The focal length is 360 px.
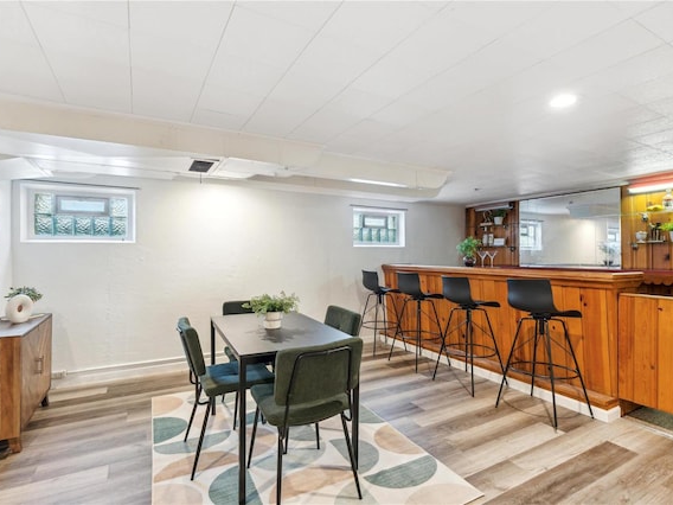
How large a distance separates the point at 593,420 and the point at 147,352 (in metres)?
4.39

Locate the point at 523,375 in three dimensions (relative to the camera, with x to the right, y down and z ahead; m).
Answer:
(1.85, 1.21, 3.51)

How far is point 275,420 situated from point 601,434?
2474 millimetres

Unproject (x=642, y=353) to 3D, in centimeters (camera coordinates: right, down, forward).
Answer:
(246, 81, 282)

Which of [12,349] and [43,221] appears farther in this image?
[43,221]

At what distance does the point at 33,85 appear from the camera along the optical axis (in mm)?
2169

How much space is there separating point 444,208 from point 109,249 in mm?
5290

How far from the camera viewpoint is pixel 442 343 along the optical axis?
4186mm

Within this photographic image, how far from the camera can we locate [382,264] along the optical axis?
568 centimetres

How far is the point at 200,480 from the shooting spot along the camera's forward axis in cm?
214

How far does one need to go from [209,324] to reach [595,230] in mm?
5522

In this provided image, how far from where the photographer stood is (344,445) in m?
2.52

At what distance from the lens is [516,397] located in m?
3.32

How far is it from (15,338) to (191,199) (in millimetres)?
2184

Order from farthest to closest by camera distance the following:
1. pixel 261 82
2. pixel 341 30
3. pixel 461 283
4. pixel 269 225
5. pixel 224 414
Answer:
pixel 269 225 > pixel 461 283 > pixel 224 414 > pixel 261 82 > pixel 341 30

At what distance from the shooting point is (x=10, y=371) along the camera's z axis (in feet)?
8.19

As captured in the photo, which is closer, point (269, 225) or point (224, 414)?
point (224, 414)

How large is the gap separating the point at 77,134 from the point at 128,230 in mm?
1757

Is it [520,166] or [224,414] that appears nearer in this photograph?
[224,414]

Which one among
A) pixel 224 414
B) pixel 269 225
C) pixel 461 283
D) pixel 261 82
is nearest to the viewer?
pixel 261 82

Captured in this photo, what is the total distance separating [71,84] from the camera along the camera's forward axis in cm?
217

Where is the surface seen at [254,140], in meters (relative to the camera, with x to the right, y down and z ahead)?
(-0.73, -0.99, 3.18)

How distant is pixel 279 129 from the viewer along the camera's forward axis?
3.01m
